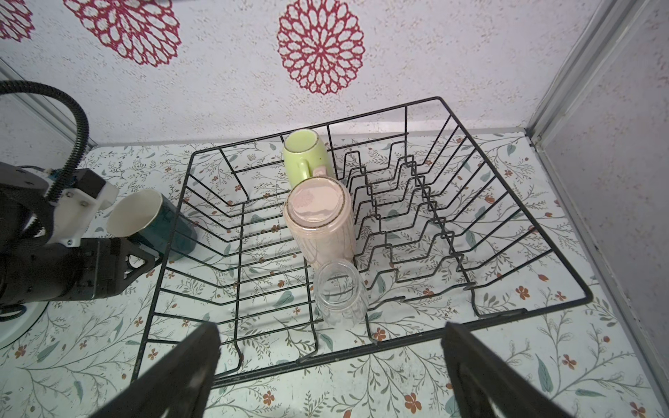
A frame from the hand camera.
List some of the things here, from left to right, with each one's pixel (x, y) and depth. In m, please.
- light green mug: [305, 155]; 0.355 m
- pink mug: [317, 211]; 0.272 m
- black wire dish rack: [442, 236]; 0.389 m

